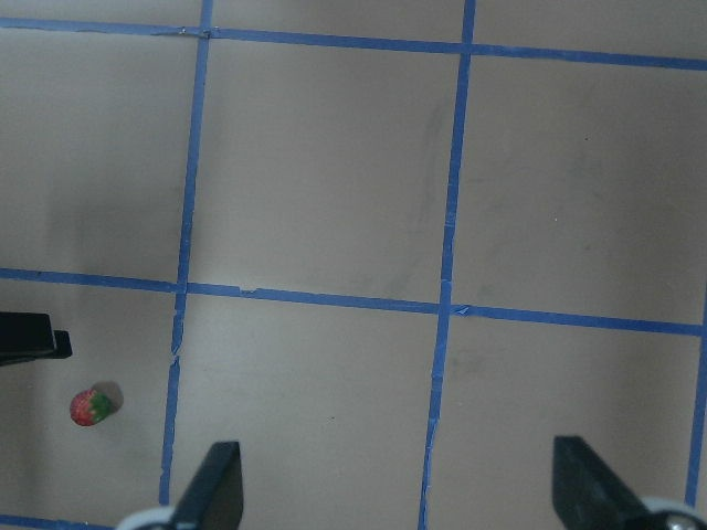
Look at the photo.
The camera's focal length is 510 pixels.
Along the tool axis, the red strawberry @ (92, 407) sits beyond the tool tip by 28 cm.
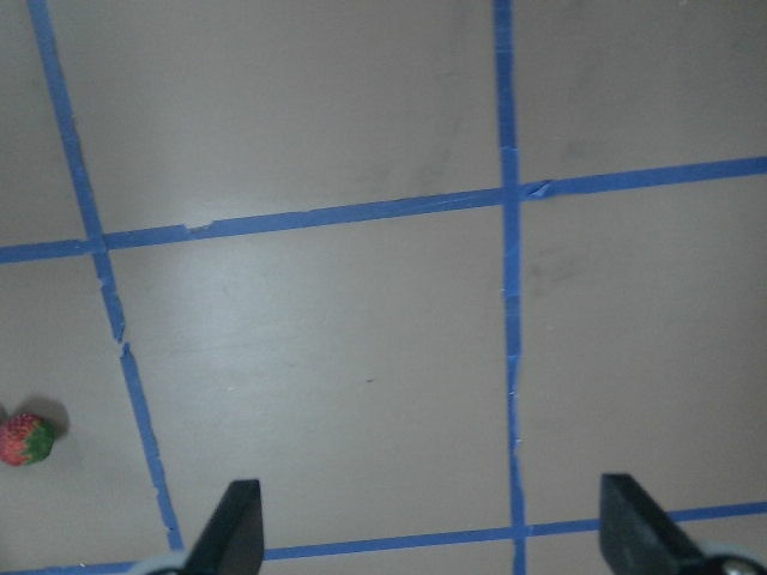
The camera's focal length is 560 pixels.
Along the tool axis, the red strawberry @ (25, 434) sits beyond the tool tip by 17 cm.
